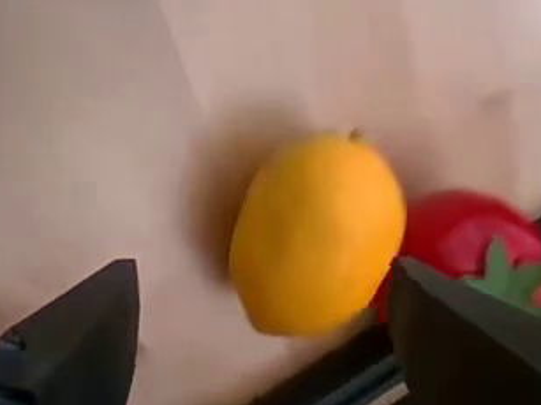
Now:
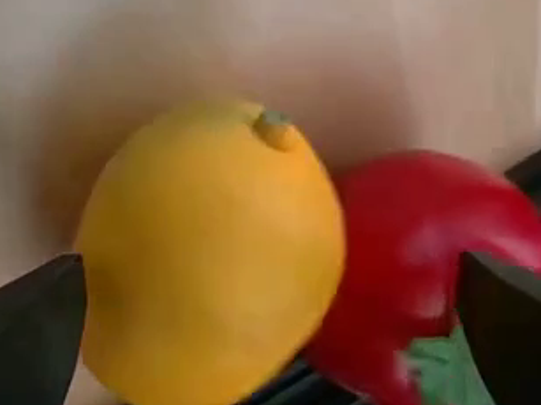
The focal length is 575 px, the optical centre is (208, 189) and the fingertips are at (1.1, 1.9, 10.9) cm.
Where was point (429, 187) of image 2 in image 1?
[463, 205]
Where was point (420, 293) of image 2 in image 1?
[462, 258]
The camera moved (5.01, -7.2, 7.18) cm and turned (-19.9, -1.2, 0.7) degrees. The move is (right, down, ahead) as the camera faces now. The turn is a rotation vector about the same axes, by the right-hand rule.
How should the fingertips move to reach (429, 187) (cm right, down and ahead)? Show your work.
Match in image 1: (463, 205)
Lens distortion: small
Without the rotation = (463, 205) rotated by (19.9, 1.2, -0.7) degrees = (491, -6)
Shift in y = -6 − 187 = -193 px
Pixels from centre = -6 − 189 = -195 px
Depth = (focal length × move down − pixels from centre × move ahead) / shift = (575 × (-7.2) − (-195) × 7.18) / (-193) = (-4140 − (-1400.1)) / (-193) = -2739.9 / (-193) = 14.2 cm
Right of the camera = (x − centre x) × depth / focal length = (429 − 208) × 14.2 / 575 = 5.5 cm
Down from the camera = (y − centre y) × depth / focal length = (187 − 189) × 14.2 / 575 = 0.0 cm
From the fingertips = (right, down, depth) − fingertips = (5.5, 0.0, 14.2) − (1.1, 1.9, 10.9) = (4.4, -1.9, 3.3) cm
Is that point where the fingertips would close? no
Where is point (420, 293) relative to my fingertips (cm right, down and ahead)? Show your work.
Match in image 1: (462, 258)
Lens distortion: small
Without the rotation = (462, 258) rotated by (19.9, 1.2, -0.7) degrees = (482, 52)
Shift in y = 52 − 293 = -241 px
Pixels from centre = 52 − 189 = -137 px
Depth = (focal length × move down − pixels from centre × move ahead) / shift = (575 × (-7.2) − (-137) × 7.18) / (-241) = (-4140 − (-983.66)) / (-241) = -3156.34 / (-241) = 13.1 cm
Right of the camera = (x − centre x) × depth / focal length = (420 − 208) × 13.1 / 575 = 4.8 cm
Down from the camera = (y − centre y) × depth / focal length = (293 − 189) × 13.1 / 575 = 2.4 cm
From the fingertips = (right, down, depth) − fingertips = (4.8, 2.4, 13.1) − (1.1, 1.9, 10.9) = (3.7, 0.5, 2.2) cm
Is that point where the fingertips would close? no
